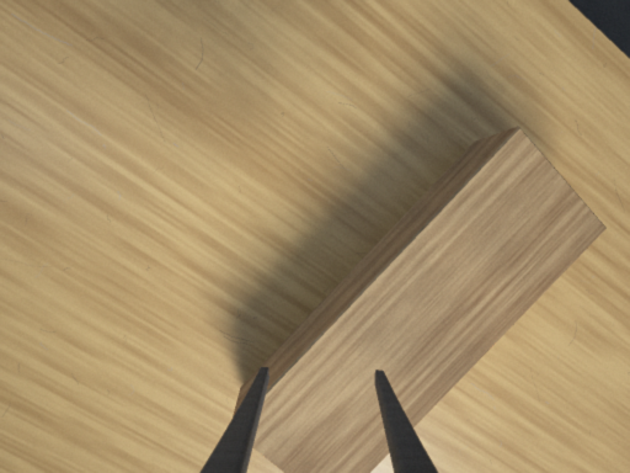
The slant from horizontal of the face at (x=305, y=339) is 89 deg.
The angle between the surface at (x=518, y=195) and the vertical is 90 deg.
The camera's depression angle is 82 deg.
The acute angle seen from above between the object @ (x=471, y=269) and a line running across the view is 46 deg.
